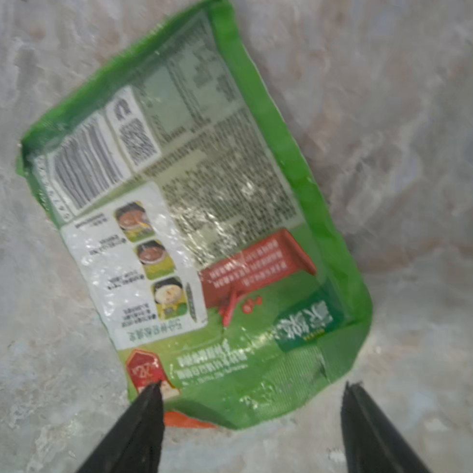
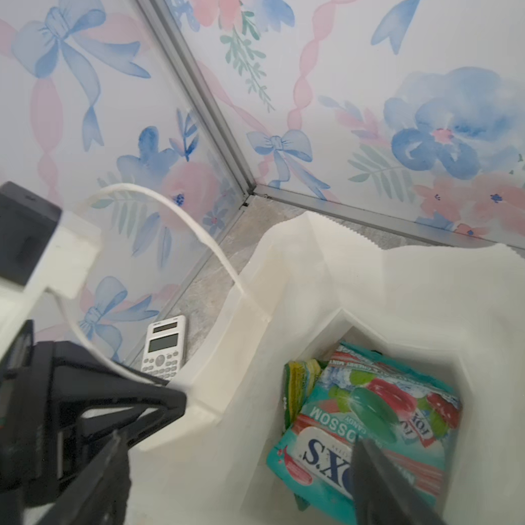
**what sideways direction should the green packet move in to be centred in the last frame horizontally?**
left

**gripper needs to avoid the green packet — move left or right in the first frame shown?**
right

